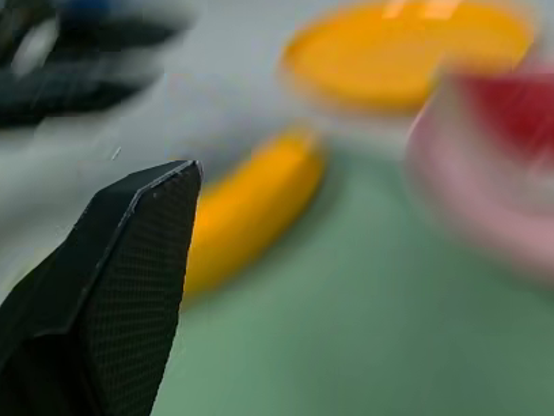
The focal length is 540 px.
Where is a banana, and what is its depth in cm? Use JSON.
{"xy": [246, 210], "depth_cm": 24.4}
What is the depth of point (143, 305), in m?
0.07
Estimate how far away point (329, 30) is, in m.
0.49
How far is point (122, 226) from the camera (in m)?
0.07
